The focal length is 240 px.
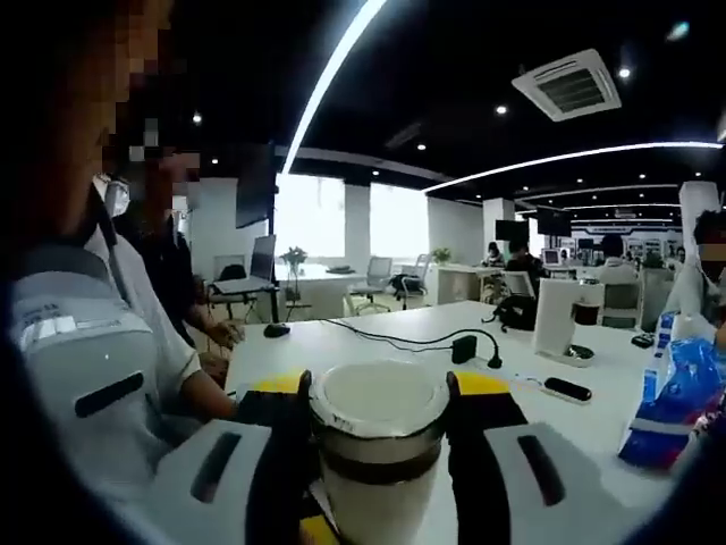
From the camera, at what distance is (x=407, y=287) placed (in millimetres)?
3200

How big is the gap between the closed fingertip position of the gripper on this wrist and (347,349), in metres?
0.571

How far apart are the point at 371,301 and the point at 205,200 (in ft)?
11.958

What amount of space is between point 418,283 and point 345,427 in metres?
3.231

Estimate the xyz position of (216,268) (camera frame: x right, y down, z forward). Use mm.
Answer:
(-2338, 34, 2929)

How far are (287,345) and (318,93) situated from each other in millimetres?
2566

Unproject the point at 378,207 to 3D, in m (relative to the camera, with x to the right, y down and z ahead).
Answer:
(0.048, -1.380, 5.491)

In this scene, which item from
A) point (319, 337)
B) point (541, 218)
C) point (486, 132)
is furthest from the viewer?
point (486, 132)

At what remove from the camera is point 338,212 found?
5.086 metres

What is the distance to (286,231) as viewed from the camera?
455.1cm

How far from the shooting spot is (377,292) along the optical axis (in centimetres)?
355.3

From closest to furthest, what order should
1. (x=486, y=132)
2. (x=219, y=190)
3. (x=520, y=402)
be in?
(x=520, y=402) < (x=486, y=132) < (x=219, y=190)

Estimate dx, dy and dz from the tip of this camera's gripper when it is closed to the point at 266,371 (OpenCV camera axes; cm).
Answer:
(-27.1, 19.3, 35.3)

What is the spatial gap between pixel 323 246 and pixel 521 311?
4.513m

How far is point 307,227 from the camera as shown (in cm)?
477.9

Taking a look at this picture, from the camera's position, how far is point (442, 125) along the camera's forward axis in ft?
10.352

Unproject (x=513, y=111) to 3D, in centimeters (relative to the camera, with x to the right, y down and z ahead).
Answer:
(188.4, -212.3, 237.9)

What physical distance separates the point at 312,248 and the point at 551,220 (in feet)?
14.174

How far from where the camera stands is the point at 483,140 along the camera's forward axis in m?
3.360

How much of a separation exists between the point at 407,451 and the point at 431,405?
21 mm

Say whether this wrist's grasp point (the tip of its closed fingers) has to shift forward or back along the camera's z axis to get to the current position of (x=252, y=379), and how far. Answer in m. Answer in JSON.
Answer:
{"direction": "forward", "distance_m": 0.308}

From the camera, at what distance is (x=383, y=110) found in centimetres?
291.2

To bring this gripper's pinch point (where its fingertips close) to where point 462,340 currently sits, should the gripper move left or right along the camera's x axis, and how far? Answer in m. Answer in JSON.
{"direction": "right", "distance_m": 0.208}

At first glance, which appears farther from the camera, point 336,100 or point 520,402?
point 336,100

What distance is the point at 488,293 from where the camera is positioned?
3.768 m

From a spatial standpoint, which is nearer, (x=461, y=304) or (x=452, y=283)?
(x=461, y=304)

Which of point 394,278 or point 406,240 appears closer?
point 394,278
